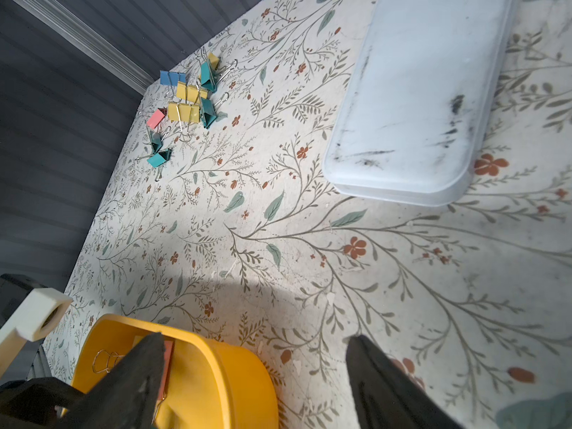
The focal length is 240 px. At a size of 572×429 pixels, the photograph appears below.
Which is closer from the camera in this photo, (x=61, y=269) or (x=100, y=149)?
(x=61, y=269)

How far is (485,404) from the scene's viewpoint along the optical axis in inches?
5.08

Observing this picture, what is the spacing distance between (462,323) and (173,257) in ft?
1.007

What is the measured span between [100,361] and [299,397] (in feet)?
0.785

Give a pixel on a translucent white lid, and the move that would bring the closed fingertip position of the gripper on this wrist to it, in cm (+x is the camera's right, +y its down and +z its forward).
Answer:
(414, 96), offset (9.3, -12.0, 6.9)

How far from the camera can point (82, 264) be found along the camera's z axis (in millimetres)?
532

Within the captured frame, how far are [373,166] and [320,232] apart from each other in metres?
0.067

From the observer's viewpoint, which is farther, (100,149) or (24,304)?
(100,149)

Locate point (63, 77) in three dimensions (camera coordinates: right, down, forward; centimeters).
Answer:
(-58.2, -33.4, 55.4)

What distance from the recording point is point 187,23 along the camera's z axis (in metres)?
0.515

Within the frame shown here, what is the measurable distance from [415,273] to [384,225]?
0.116ft

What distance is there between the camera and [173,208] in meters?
0.363

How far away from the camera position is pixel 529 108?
0.158 m

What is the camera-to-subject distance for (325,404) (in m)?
0.164

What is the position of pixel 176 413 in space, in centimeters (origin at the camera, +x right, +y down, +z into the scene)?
(-10.7, 18.1, 22.6)

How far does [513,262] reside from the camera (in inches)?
5.51

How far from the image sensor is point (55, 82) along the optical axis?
0.542 meters

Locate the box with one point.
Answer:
(222,352)

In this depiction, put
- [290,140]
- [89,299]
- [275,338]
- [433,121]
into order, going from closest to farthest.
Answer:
[433,121], [275,338], [290,140], [89,299]
